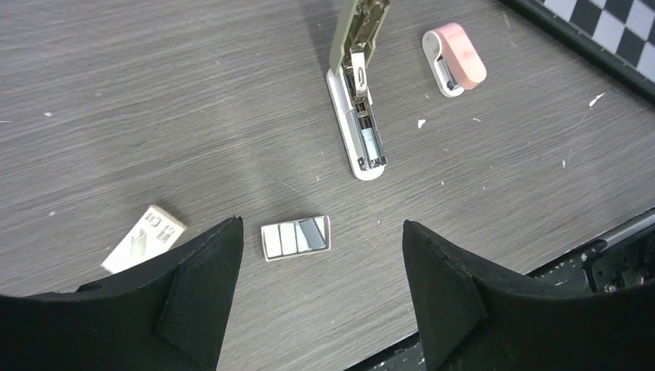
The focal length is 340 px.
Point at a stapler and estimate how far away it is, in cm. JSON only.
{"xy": [458, 69], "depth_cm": 29.7}
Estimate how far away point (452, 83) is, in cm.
31.8
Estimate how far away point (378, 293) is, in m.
0.313
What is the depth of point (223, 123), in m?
0.276
